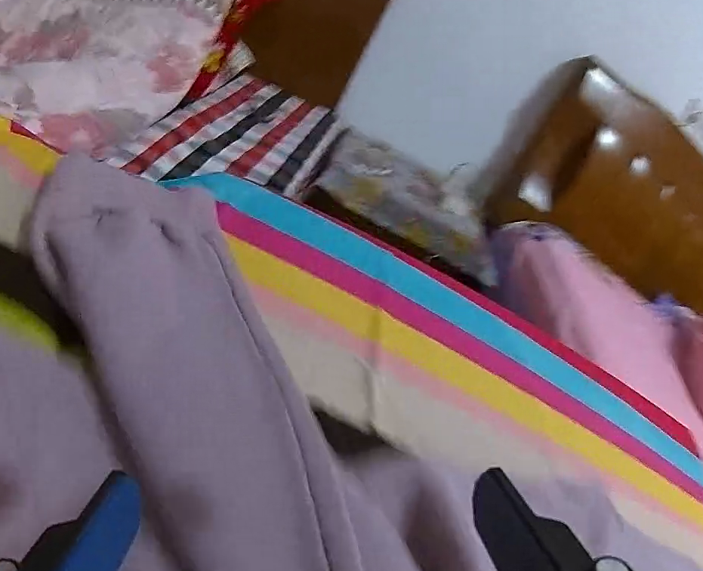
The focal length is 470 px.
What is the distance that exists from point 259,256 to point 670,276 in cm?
164.0

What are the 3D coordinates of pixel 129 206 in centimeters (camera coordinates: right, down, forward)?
(-14.8, -5.8, 29.2)

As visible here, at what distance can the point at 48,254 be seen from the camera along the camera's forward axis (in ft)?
0.767

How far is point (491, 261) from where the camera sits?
123.8 centimetres

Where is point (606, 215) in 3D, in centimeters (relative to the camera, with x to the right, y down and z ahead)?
(82.3, -24.9, 135.1)

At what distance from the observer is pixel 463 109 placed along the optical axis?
4.586 feet

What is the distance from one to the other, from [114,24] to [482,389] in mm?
999

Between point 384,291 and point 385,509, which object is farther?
point 384,291

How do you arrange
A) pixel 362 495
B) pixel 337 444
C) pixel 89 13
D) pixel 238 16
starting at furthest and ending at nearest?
pixel 238 16 → pixel 89 13 → pixel 337 444 → pixel 362 495

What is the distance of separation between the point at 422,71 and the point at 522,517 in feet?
4.782

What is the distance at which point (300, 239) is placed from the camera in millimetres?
403

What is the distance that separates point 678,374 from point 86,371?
140.0cm

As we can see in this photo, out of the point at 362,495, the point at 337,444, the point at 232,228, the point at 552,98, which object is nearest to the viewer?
the point at 362,495

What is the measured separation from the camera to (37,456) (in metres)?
0.154

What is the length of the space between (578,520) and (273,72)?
54.99 inches

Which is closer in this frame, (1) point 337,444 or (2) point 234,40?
(1) point 337,444

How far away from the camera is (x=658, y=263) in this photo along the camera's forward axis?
141.5 centimetres

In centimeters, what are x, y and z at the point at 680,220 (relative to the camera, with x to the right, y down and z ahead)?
(116.8, -27.3, 135.9)

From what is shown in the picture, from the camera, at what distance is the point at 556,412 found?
1.296 feet

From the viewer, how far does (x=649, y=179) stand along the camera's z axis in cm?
130.8

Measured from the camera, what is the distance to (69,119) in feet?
1.994

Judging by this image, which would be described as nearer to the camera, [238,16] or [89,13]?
[89,13]

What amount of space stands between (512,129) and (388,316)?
1.276 m
